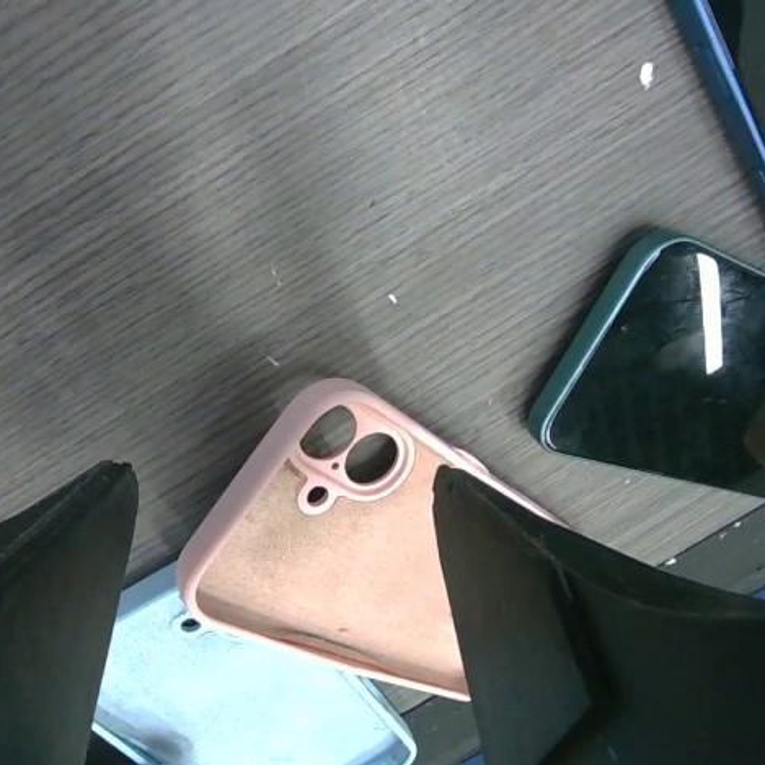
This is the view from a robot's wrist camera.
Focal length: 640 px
Input: If the photo were rotated 90 degrees clockwise, which would be further right: the pink-cased phone or the blue-edged smartphone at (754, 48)?
A) the pink-cased phone B) the blue-edged smartphone
Output: B) the blue-edged smartphone
Input: Which direction, right or left in the image, do you nudge the blue-edged smartphone to move it farther from the pink-cased phone?
A) right B) left
Output: A) right
Input: Would nudging the camera rightward bring the blue-edged smartphone closer to the middle of the view?
A) no B) yes
Output: B) yes
